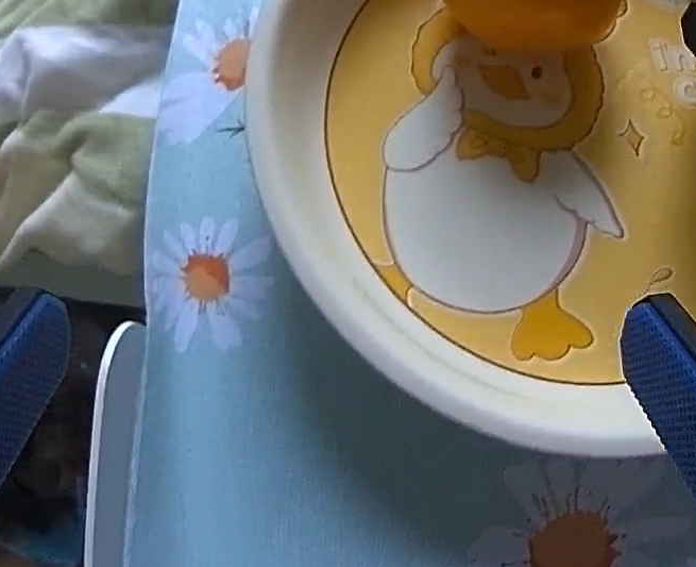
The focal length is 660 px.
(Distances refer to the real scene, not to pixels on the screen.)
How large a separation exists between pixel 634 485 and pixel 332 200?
12.1cm

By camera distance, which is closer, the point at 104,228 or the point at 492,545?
the point at 492,545

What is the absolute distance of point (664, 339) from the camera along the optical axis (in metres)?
0.098

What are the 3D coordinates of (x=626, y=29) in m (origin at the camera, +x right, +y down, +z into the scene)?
(0.096, -0.082, 0.197)

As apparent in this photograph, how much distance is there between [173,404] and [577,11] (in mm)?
156

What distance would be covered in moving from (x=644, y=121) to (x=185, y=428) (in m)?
0.165

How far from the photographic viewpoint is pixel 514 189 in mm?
185

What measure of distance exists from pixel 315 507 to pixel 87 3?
1.200 feet

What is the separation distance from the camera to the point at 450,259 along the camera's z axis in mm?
181

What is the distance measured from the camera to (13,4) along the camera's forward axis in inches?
17.08

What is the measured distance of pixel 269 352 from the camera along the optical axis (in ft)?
0.598

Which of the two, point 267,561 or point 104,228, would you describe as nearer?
point 267,561

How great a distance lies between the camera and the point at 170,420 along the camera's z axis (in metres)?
0.176

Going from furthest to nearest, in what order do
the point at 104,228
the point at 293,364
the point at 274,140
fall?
the point at 104,228
the point at 293,364
the point at 274,140

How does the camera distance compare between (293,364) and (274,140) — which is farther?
(293,364)

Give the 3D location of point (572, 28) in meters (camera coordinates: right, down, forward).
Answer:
(0.064, -0.069, 0.167)

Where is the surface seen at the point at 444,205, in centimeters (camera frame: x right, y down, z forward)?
(2.7, -2.2, 18.5)

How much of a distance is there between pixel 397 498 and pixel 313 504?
22 millimetres

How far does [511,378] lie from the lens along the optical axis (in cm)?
16.6

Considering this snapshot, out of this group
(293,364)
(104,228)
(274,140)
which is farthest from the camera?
(104,228)

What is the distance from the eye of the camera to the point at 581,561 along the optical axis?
0.545ft

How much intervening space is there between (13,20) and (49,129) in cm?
11.4

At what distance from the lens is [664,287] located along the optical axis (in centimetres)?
17.6
